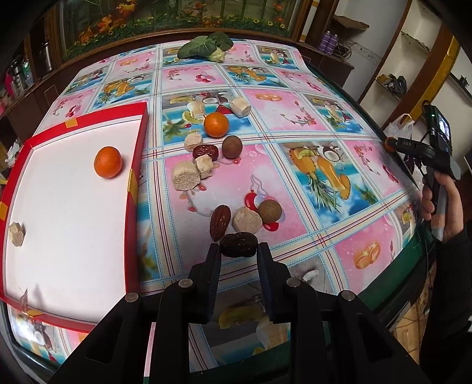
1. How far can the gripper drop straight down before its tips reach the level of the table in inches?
About 0.9 inches
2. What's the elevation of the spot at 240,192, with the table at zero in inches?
About 0.0 inches
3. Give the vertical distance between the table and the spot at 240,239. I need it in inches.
About 1.3 inches
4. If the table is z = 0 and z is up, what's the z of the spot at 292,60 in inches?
About 0.6 inches
